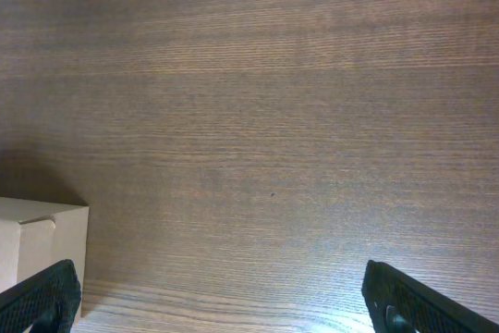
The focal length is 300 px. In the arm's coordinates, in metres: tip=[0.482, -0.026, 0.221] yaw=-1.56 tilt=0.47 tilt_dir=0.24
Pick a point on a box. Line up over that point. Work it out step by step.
Box: at (1, 237)
Going straight down, the gripper lands at: (248, 205)
Gap right in the picture ~ -0.200 m
Gap up in the picture ~ -0.022 m
Picture right, in the arm's axes = (cos(yaw), sin(yaw)) = (cos(-1.56), sin(-1.56)) = (0.011, -1.000)
Picture up, in the arm's axes = (-sin(yaw), cos(yaw)) = (1.000, 0.011)
Move = gap right * picture right + gap up * picture up = -0.200 * (0.011, -1.000) + (-0.022) * (1.000, 0.011) = (-0.024, 0.200) m
Target = tip + move = (0.482, -0.026) + (-0.024, 0.200) = (0.458, 0.174) m
Distance to move = sqrt((-0.024)**2 + 0.200**2) = 0.201 m
Lined up before moving (within 0.02 m)? 0.201 >= 0.02, so no
